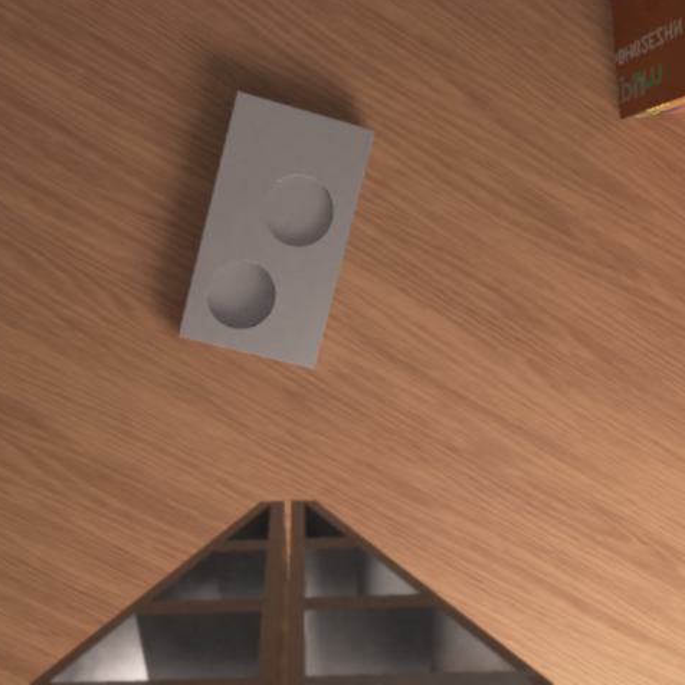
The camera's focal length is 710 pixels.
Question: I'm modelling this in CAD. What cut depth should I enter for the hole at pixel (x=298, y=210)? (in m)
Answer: approximately 0.003 meters

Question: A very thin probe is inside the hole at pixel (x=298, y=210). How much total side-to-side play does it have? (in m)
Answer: approximately 0.032 meters

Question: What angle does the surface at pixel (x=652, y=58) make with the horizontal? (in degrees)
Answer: approximately 90 degrees

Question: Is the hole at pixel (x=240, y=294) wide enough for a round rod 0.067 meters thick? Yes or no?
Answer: no

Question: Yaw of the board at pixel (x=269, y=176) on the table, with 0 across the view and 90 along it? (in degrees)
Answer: approximately 75 degrees

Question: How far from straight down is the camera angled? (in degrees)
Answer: approximately 12 degrees

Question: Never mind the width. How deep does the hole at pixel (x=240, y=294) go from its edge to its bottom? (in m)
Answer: approximately 0.006 meters

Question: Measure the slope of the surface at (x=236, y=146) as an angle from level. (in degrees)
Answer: approximately 0 degrees

